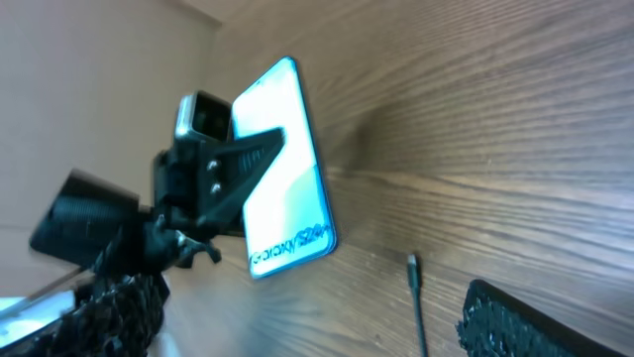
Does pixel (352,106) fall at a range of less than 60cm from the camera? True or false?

true

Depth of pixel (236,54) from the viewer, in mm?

Approximately 742mm.

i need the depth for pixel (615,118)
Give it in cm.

About 20cm from the camera.

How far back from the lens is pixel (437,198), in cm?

28cm from the camera.

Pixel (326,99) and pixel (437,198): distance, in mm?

Roughly 217mm in a straight line.

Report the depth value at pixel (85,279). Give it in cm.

The depth is 28cm.

